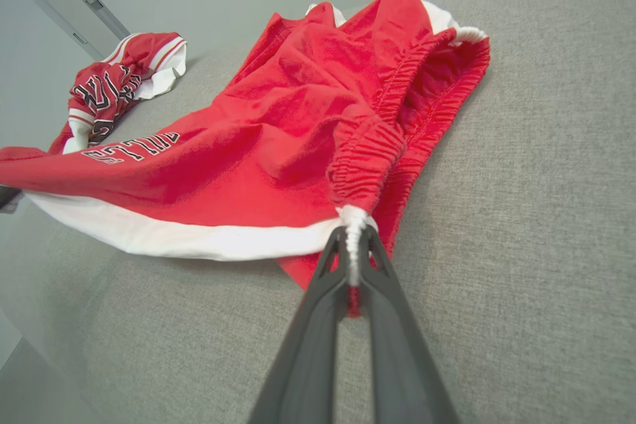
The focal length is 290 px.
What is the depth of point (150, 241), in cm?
16.0
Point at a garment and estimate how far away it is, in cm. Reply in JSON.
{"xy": [294, 161], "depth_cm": 15.6}
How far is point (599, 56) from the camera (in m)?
0.15
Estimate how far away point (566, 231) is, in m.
0.11
